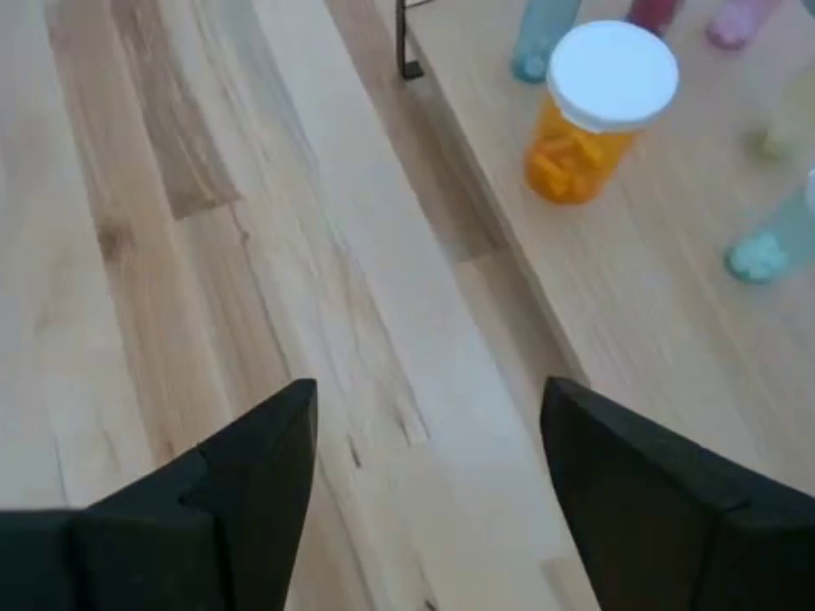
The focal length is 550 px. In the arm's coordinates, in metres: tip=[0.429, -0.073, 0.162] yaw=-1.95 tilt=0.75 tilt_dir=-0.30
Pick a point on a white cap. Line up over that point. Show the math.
White cap: at (613, 70)
Spot straight below the gripper: (425, 479)
Offset right in the picture: about 0.069 m
Offset up in the picture: about 0.131 m
Picture right, in the arm's axes = (cos(yaw), sin(yaw)) = (cos(-1.95), sin(-1.95)) = (-0.370, -0.929)
Picture up, in the arm's axes = (-sin(yaw), cos(yaw)) = (0.929, -0.370)
Move = offset right * picture right + offset up * picture up = 0.069 * (-0.370, -0.929) + 0.131 * (0.929, -0.370) = (0.096, -0.113) m
Goal = tip + move = (0.429, -0.073) + (0.096, -0.113) = (0.525, -0.186) m
Length of the move = sqrt(0.096^2 + (-0.113)^2) = 0.148 m
Lined up before moving (within 0.02 m)? 0.148 >= 0.02, so no
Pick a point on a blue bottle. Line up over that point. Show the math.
Blue bottle: at (530, 70)
Spot straight below the gripper: (425, 479)
Offset right in the picture: about 0.056 m
Offset up in the picture: about 0.189 m
Picture right, in the arm's axes = (cos(yaw), sin(yaw)) = (cos(-1.95), sin(-1.95)) = (-0.370, -0.929)
Picture up, in the arm's axes = (-sin(yaw), cos(yaw)) = (0.929, -0.370)
Move = offset right * picture right + offset up * picture up = 0.056 * (-0.370, -0.929) + 0.189 * (0.929, -0.370) = (0.155, -0.122) m
Goal = tip + move = (0.429, -0.073) + (0.155, -0.122) = (0.584, -0.195) m
Length of the move = sqrt(0.155^2 + (-0.122)^2) = 0.197 m
Lined up before moving (within 0.02 m)? 0.197 >= 0.02, so no
